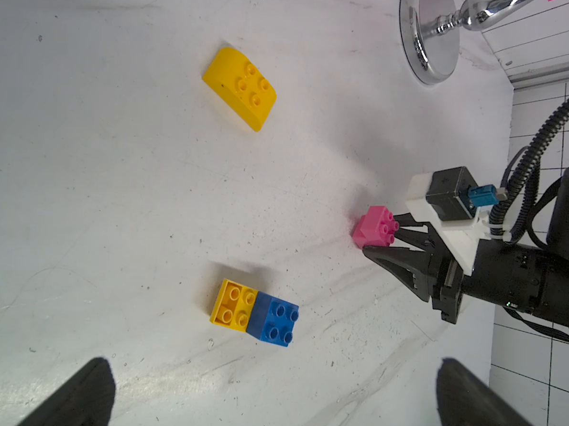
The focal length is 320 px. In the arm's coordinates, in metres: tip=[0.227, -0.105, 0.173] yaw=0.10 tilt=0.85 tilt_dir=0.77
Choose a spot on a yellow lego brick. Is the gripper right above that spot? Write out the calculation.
Yellow lego brick: at (234, 77)
Spot straight below the gripper: (109, 276)
Error right in the picture ≈ 0.087 m
Error up in the picture ≈ 0.138 m
Picture right, in the arm's axes = (cos(yaw), sin(yaw)) = (cos(0.10), sin(0.10)) = (0.995, 0.100)
Picture up, in the arm's axes = (-sin(yaw), cos(yaw)) = (-0.100, 0.995)
Move = error right * picture right + error up * picture up = 0.087 * (0.995, 0.100) + 0.138 * (-0.100, 0.995) = (0.073, 0.146) m
Target = tip + move = (0.227, -0.105) + (0.073, 0.146) = (0.300, 0.041) m
Distance to move = sqrt(0.073^2 + 0.146^2) = 0.163 m
Lined up (within 0.02 m)? 0.163 >= 0.02, so no
